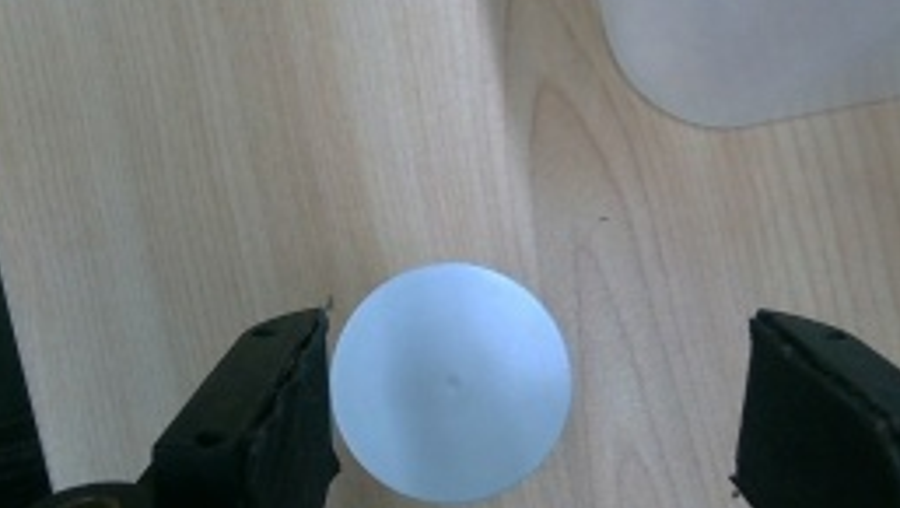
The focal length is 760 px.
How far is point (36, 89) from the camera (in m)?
0.174
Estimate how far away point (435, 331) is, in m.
0.126
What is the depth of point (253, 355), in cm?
8.9
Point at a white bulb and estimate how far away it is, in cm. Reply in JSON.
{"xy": [450, 376], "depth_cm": 12.6}
